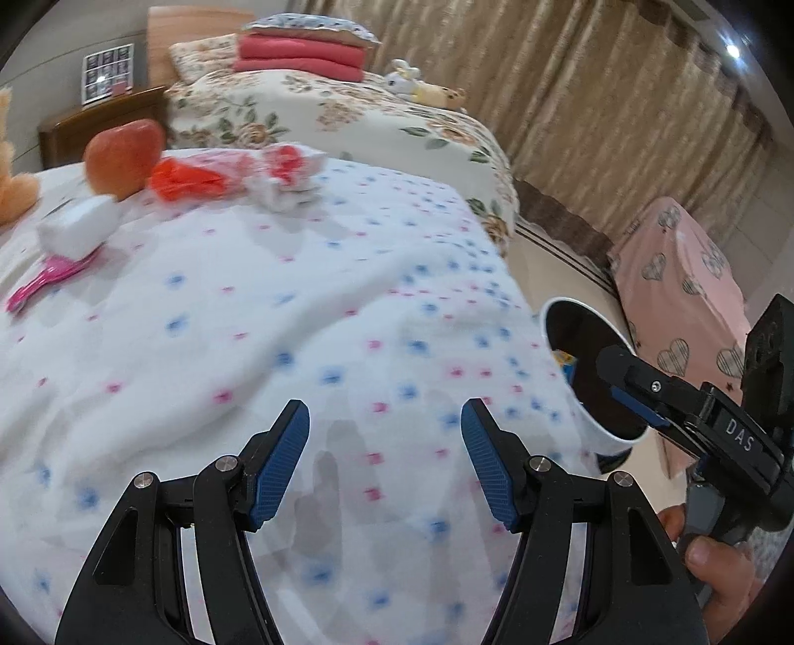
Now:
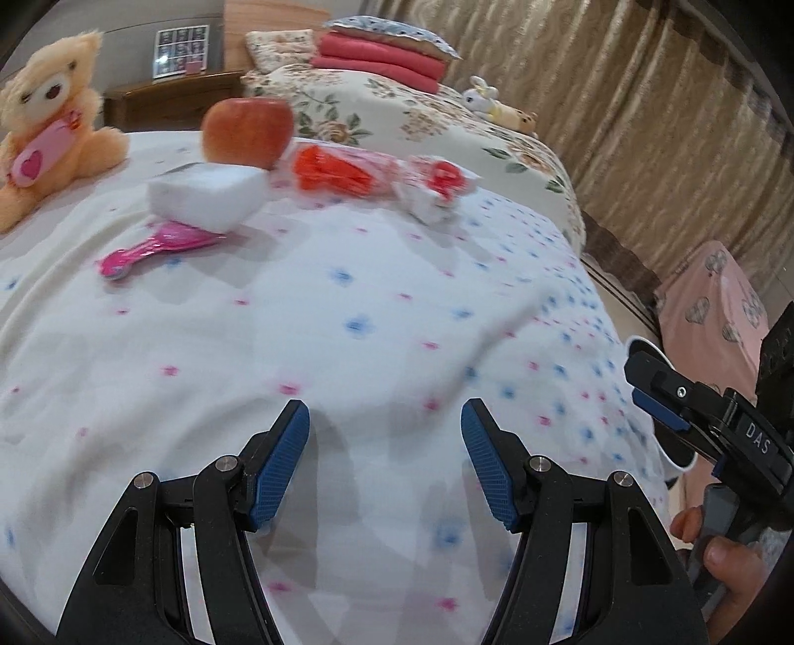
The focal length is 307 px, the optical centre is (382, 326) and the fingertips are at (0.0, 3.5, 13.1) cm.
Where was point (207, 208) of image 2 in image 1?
[70, 241]
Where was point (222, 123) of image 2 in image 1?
[94, 157]
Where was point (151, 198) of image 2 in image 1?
[40, 238]
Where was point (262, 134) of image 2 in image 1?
[126, 160]
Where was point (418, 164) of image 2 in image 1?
[268, 154]
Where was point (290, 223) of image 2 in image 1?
[146, 237]
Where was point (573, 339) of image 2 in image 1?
[441, 309]
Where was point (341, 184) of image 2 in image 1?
[197, 190]
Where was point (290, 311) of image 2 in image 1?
[126, 319]
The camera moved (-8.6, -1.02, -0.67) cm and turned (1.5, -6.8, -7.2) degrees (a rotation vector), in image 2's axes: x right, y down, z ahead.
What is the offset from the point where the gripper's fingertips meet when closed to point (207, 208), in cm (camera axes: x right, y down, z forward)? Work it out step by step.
Same point in image 1: (70, 241)
Lens distortion: too large to triangulate
Estimated depth: about 14.7 cm
Right of the camera: about -10.1 cm
Down from the camera: about -6.8 cm
From the fingertips = (right, down, depth) - fingertips = (-10.1, -6.8, 14.7) - (0.0, 3.5, 13.1) = (-10.1, -10.3, 1.6) cm
If I closed now, would that point be between the fingertips? no
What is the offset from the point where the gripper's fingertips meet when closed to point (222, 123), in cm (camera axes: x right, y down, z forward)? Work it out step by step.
Same point in image 1: (94, 157)
Lens distortion: too large to triangulate
Estimated depth: about 18.7 cm
Right of the camera: about -13.3 cm
Down from the camera: about -16.8 cm
From the fingertips = (right, down, depth) - fingertips = (-13.3, -16.8, 18.7) - (0.0, 3.5, 13.1) = (-13.3, -20.3, 5.6) cm
If I closed now, would that point be between the fingertips? no
